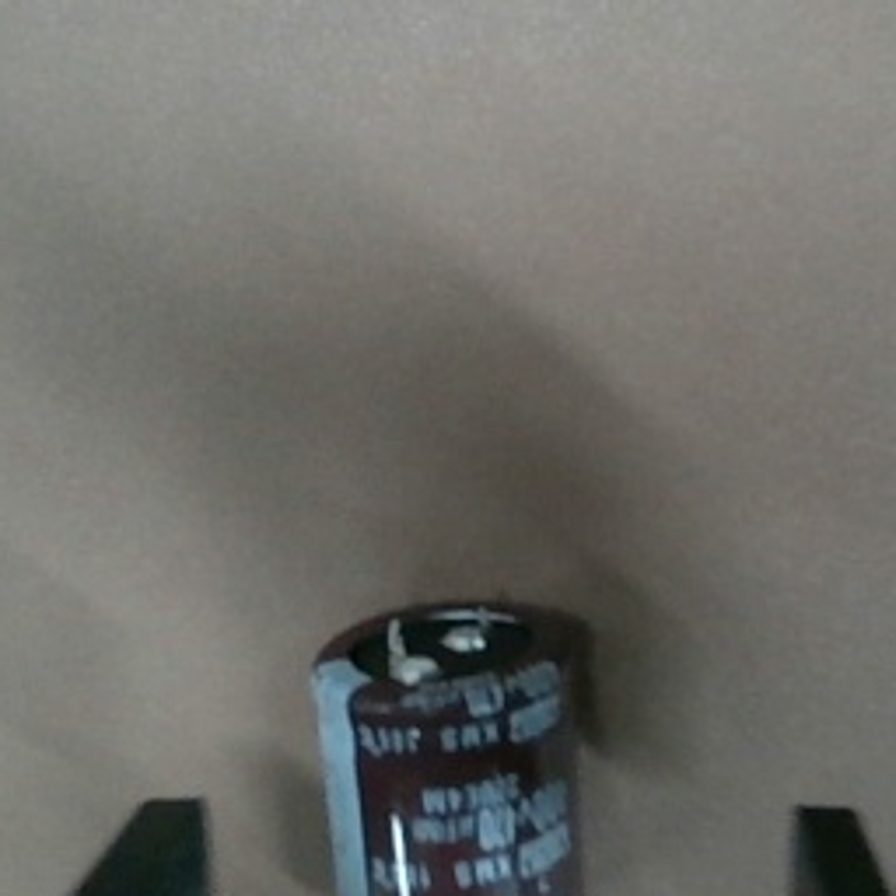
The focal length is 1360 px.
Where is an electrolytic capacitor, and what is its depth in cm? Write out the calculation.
Location: (456, 841)
Edges: (330, 836), (579, 836)
Size in the image = 579 - 330 = 249 px
True size ~ 2.8 cm
Distance from the camera = focal length * true size / size in the image = 1360 * 2.8 / 249 = 15.3 cm
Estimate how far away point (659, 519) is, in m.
0.17
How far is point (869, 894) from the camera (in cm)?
13.5
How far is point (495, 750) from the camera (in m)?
0.15
